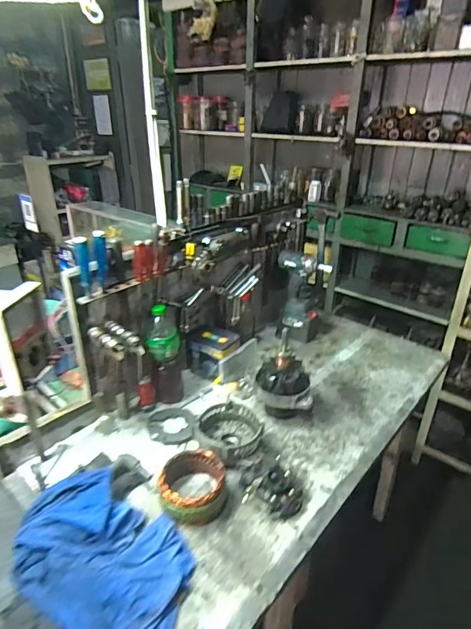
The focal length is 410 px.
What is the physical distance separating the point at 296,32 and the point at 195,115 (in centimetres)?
80.4

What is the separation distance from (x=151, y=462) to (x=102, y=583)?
0.28m

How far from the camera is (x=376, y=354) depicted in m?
1.32

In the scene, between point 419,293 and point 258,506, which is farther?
point 419,293

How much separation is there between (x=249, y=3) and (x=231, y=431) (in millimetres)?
2135

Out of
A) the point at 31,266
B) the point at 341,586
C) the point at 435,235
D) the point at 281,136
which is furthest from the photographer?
the point at 281,136

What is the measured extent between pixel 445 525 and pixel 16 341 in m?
1.94

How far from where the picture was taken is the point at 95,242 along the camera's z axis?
82.7 cm

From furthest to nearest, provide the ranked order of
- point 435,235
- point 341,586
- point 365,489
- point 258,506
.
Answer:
1. point 435,235
2. point 365,489
3. point 341,586
4. point 258,506

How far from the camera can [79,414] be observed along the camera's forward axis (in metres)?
1.01

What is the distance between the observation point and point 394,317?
2.23 meters

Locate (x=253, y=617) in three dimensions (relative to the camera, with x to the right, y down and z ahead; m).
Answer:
(0.029, 0.481, 0.647)

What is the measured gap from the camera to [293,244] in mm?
1423

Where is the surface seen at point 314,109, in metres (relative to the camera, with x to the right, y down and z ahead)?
(0.437, -1.131, 2.248)

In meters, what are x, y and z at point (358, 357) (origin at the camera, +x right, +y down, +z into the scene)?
(0.392, 0.137, 1.296)

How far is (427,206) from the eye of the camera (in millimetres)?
1920

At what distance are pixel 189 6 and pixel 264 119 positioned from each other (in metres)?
0.72

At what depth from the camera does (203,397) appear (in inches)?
43.79

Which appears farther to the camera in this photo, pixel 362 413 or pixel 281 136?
pixel 281 136

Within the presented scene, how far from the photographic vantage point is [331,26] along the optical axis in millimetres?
2025

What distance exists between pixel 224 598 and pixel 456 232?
5.569 ft

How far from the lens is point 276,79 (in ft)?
7.54

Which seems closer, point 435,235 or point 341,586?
point 341,586
